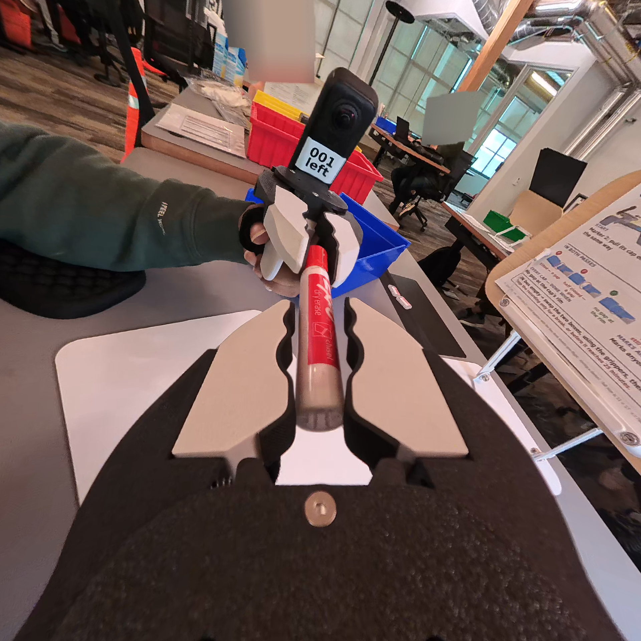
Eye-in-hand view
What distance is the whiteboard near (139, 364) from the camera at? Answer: ~28 cm.
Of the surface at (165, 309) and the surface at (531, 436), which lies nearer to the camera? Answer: The surface at (165, 309).
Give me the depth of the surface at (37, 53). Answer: ~277 cm.
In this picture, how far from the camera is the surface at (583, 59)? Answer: ~355 cm.
